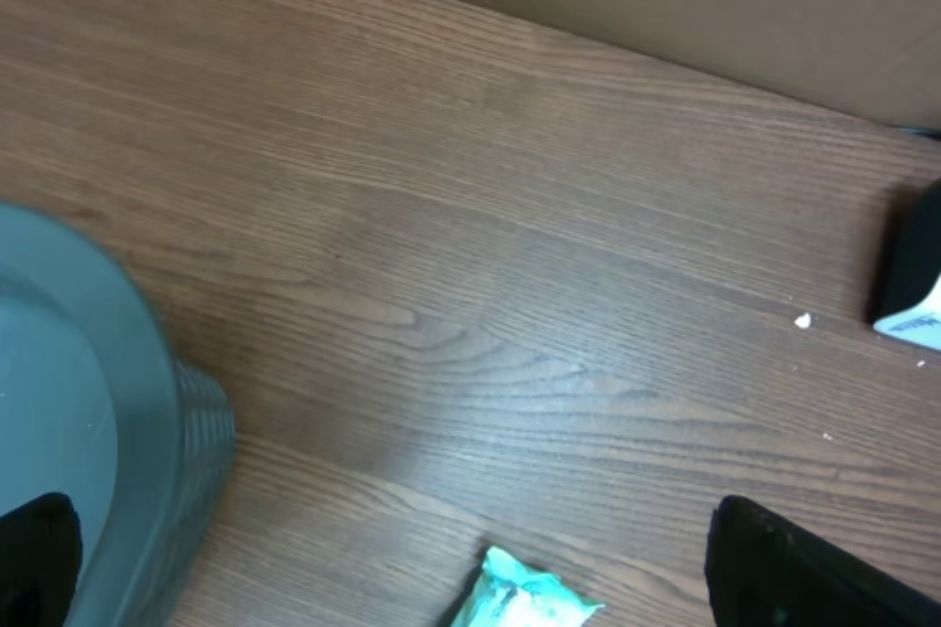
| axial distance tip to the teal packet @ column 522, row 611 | 7.6 inches |
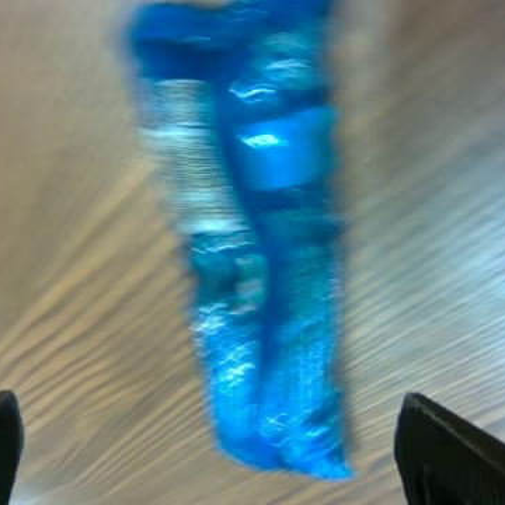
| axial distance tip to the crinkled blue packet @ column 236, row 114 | 2.9 inches |
